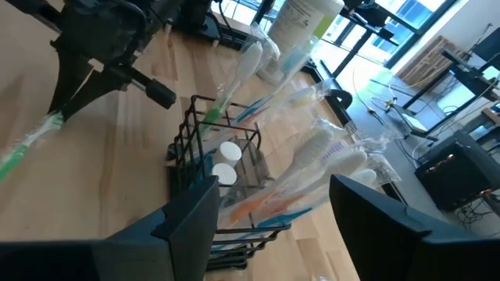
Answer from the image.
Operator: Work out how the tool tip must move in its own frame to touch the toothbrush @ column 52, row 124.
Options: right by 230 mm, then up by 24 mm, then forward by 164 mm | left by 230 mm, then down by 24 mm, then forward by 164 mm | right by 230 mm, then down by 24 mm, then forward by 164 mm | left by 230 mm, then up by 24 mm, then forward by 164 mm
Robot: left by 230 mm, then down by 24 mm, then forward by 164 mm
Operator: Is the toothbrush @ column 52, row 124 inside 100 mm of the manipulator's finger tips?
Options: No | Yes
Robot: No
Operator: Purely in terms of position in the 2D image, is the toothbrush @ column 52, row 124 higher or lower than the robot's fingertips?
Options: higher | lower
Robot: higher
